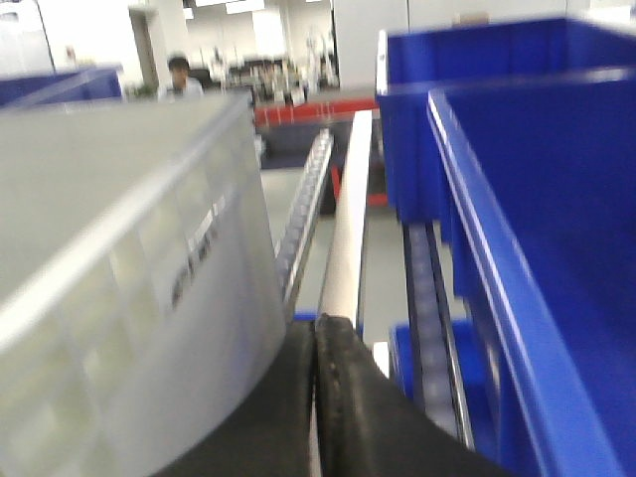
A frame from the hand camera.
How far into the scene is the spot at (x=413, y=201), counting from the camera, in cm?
about 63.2 cm
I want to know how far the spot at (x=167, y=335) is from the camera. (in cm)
about 21.1 cm
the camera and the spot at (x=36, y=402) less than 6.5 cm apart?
no
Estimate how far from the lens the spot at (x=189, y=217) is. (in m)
about 0.234 m
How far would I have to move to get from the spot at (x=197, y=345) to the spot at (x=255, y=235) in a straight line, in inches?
about 5.1 in
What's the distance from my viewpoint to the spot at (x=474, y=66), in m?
about 0.874 m
